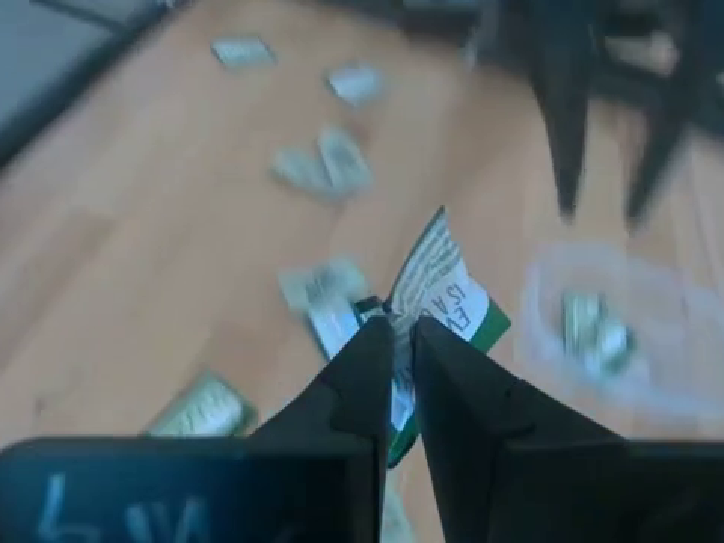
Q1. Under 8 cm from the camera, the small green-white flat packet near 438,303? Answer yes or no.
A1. no

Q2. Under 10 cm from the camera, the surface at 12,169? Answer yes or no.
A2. no

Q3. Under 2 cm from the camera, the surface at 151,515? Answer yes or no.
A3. no

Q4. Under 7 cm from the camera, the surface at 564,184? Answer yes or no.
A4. no

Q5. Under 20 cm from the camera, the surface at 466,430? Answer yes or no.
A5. yes

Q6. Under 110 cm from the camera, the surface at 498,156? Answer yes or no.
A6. yes

